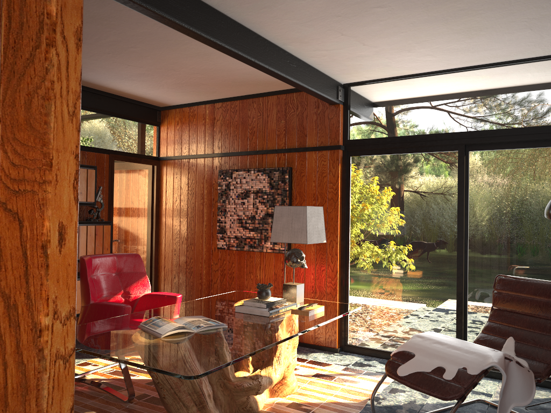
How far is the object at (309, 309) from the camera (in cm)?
327.0
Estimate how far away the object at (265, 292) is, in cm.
334.7
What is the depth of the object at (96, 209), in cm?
477.9
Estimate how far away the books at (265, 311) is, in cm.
331.7
